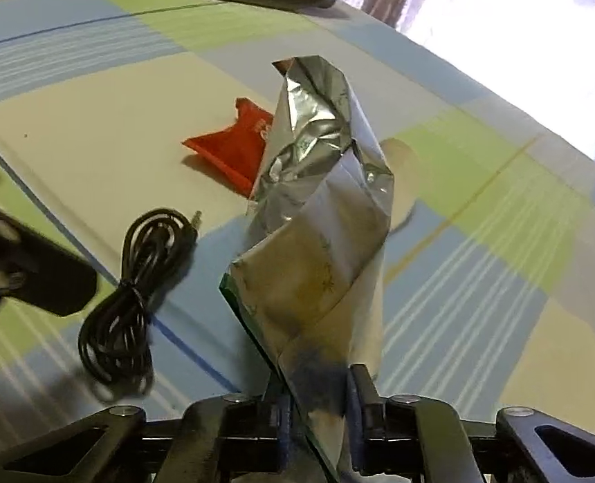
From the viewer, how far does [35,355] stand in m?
0.160

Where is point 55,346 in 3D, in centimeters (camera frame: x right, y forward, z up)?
(-8.5, 16.5, -3.6)

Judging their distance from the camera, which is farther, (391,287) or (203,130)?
(203,130)

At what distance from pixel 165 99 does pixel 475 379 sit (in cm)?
23.0

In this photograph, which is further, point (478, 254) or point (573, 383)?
point (478, 254)

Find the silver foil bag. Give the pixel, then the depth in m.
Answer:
[319, 231], 0.117 m

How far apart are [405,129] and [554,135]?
0.225m

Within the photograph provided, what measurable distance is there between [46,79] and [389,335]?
9.55 inches

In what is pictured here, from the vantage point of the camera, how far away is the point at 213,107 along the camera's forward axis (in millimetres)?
306

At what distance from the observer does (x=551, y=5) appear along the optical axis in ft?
3.546

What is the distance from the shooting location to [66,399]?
15.3 centimetres

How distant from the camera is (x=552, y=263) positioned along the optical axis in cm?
30.4

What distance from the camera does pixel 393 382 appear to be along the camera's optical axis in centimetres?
20.0

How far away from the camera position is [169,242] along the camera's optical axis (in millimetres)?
204

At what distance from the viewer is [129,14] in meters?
0.371

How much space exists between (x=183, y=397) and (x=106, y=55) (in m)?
0.246

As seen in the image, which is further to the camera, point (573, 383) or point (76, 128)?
point (76, 128)

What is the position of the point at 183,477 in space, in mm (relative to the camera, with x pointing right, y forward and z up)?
(-16, 68, -33)

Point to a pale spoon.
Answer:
[403, 182]
